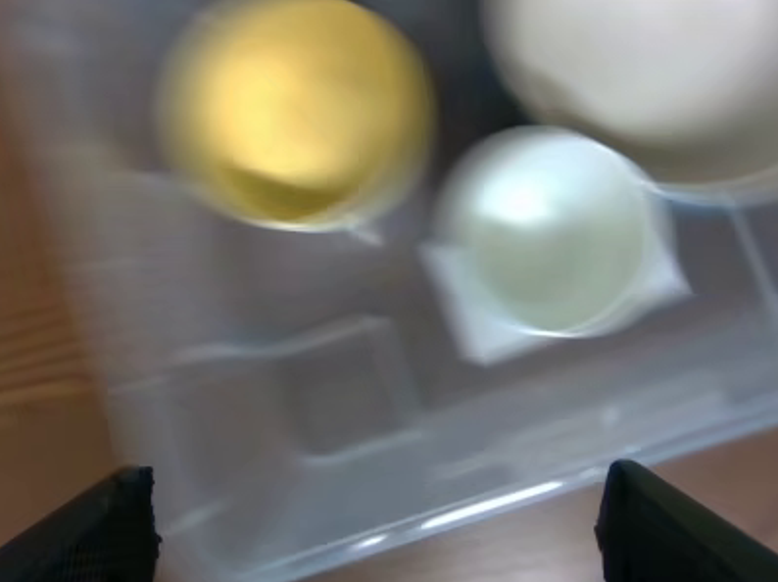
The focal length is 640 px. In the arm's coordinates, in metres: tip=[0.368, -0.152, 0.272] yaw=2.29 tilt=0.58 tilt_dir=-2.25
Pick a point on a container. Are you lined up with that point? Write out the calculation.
Container: pixel (334, 439)
Where the gripper would land: (411, 383)
Gap right in the picture ≈ -0.046 m
Gap up in the picture ≈ -0.034 m
Picture right, in the arm's axes = (cos(yaw), sin(yaw)) = (cos(2.29), sin(2.29)) = (-0.659, 0.752)
Picture up, in the arm's axes = (-sin(yaw), cos(yaw)) = (-0.752, -0.659)
Move = gap right × picture right + gap up × picture up = -0.046 × (-0.659, 0.752) + (-0.034) × (-0.752, -0.659) = (0.056, -0.012) m
New position = tip + move = (0.368, -0.152) + (0.056, -0.012) = (0.424, -0.164) m
Distance to move = √(0.056² + (-0.012)²) = 0.057 m
Lined up (within 0.02 m)? 0.057 ≥ 0.02, so no
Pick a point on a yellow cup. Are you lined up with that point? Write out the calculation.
Yellow cup: pixel (294, 95)
Where the gripper would land: (411, 383)
Gap right in the picture ≈ -0.066 m
Gap up in the picture ≈ 0.163 m
Picture right, in the arm's axes = (cos(yaw), sin(yaw)) = (cos(2.29), sin(2.29)) = (-0.659, 0.752)
Picture up, in the arm's axes = (-sin(yaw), cos(yaw)) = (-0.752, -0.659)
Move = gap right × picture right + gap up × picture up = -0.066 × (-0.659, 0.752) + 0.163 × (-0.752, -0.659) = (-0.079, -0.157) m
New position = tip + move = (0.368, -0.152) + (-0.079, -0.157) = (0.289, -0.309) m
Distance to move = √((-0.079)² + (-0.157)²) = 0.176 m
Lined up (within 0.02 m)? 0.176 ≥ 0.02, so no
